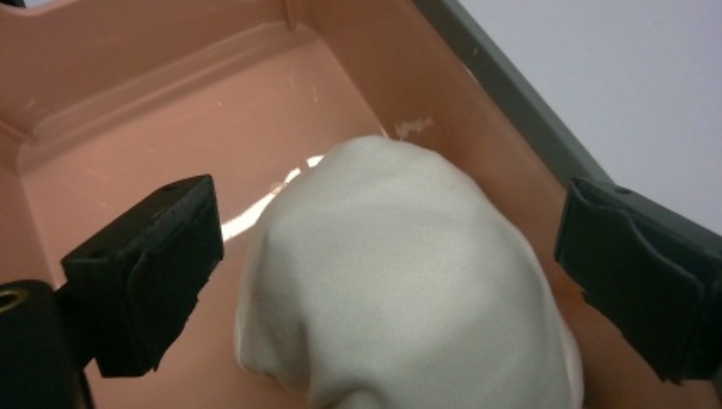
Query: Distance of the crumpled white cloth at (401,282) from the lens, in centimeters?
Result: 8.5 cm.
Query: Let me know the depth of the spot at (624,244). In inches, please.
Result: 2.8 in.
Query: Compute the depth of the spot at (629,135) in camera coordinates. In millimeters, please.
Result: 209 mm.
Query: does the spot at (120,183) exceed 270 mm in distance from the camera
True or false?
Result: False.
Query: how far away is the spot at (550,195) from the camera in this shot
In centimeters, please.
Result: 11.5 cm.
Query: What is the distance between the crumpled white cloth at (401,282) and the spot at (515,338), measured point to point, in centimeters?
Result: 2.9 cm.
